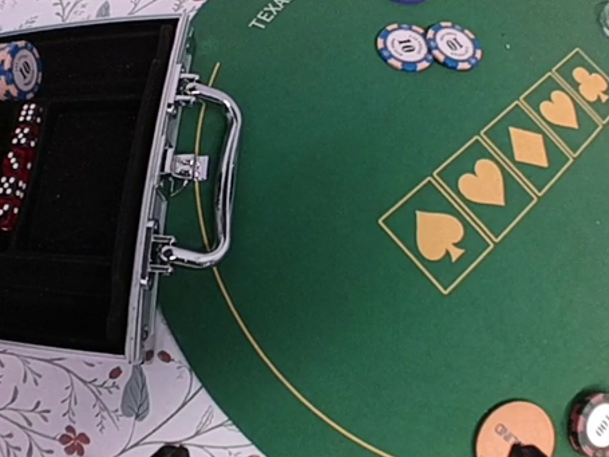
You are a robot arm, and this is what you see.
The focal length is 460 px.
pixel [146, 379] → the open case near [56, 299] length: 67 mm
far object pixel [375, 454] vs pixel [594, 212]: pixel [594, 212]
the open case near [56, 299] camera range: 228 mm
pixel [184, 83] distance from lens: 247 mm
pixel [354, 385] camera distance: 226 mm
pixel [475, 211] camera range: 253 mm
